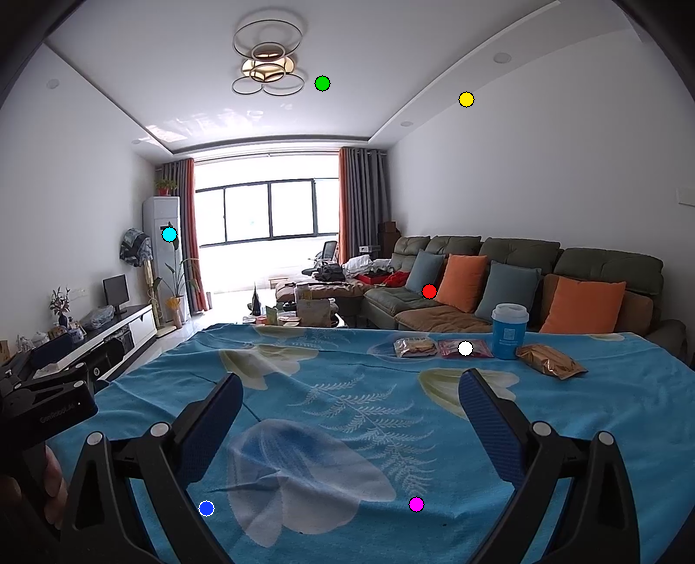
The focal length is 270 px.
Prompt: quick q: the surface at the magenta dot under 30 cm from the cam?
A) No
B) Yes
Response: B)

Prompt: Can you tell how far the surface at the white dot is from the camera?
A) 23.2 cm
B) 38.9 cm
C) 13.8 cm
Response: B)

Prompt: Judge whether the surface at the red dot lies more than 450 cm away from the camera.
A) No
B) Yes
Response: A)

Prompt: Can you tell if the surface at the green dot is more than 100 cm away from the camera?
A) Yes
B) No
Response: A)

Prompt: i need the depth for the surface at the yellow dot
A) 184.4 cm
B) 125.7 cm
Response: A)

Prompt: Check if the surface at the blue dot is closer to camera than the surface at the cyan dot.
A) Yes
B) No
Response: A)

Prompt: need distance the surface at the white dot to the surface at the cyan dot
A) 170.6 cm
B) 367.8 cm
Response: B)

